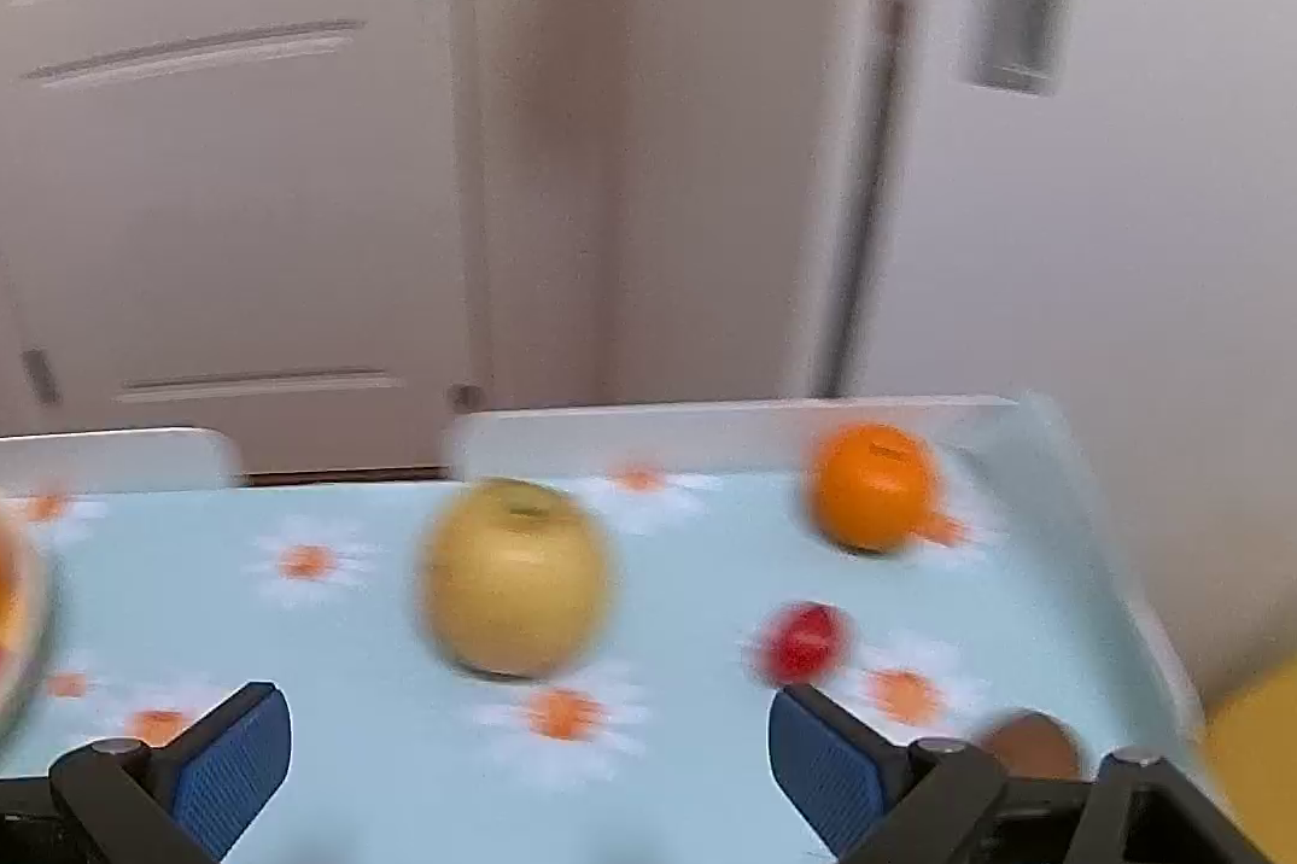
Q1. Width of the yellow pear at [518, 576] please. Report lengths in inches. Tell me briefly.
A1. The yellow pear at [518, 576] measures 2.8 in across.

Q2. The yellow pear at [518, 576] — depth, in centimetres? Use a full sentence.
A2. The z-distance from the camera to the yellow pear at [518, 576] is 31.1 cm.

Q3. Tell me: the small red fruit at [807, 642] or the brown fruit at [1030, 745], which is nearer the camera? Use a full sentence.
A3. Of the small red fruit at [807, 642] and the brown fruit at [1030, 745], the camera is closer to the brown fruit.

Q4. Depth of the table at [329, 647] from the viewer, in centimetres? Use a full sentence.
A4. From where the picture was taken, the table at [329, 647] is about 35.3 cm away.

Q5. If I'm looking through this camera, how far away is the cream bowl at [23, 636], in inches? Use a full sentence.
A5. The camera sees the cream bowl at [23, 636] at a depth of 12.3 in.

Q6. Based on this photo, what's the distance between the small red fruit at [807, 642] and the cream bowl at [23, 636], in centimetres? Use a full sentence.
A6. The small red fruit at [807, 642] and the cream bowl at [23, 636] are 30.2 cm apart.

